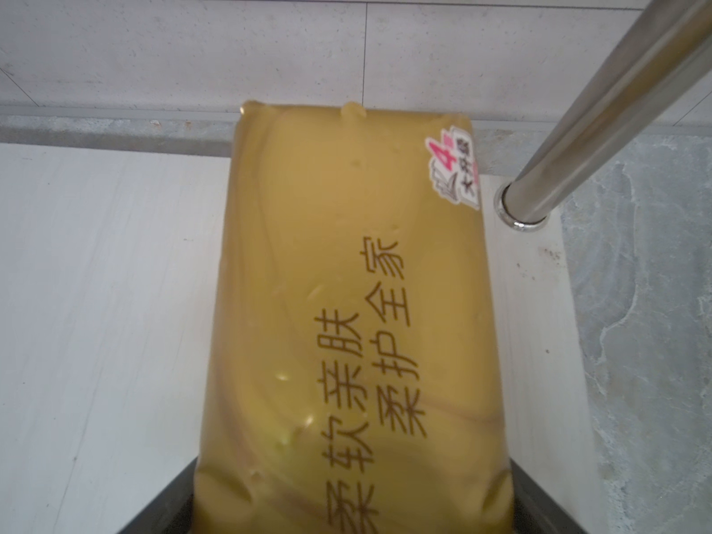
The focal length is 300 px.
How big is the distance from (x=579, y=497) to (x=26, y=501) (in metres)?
0.241

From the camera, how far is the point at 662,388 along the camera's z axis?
205 millimetres

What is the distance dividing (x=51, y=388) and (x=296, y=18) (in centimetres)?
27.1

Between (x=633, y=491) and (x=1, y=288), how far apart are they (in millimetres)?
386

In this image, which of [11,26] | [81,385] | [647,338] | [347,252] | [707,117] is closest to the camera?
[347,252]

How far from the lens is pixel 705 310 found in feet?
0.734

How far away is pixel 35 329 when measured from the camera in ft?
0.492

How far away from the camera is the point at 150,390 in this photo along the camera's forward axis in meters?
0.139

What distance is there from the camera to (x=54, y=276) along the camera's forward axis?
0.525ft

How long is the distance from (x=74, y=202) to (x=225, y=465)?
0.659 ft

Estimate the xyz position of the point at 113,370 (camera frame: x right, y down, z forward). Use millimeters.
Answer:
(-119, 47, 142)

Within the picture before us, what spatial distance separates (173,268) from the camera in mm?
162

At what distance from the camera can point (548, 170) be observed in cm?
14.1

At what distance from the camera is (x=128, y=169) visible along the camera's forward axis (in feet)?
0.608

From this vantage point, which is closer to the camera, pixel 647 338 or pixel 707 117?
pixel 647 338

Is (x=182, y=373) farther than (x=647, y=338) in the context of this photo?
No

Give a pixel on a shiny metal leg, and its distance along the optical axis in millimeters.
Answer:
(607, 116), 114 millimeters

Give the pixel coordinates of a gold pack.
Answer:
[353,277]

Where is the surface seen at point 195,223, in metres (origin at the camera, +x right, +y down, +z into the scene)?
(-0.092, -0.023, 0.171)
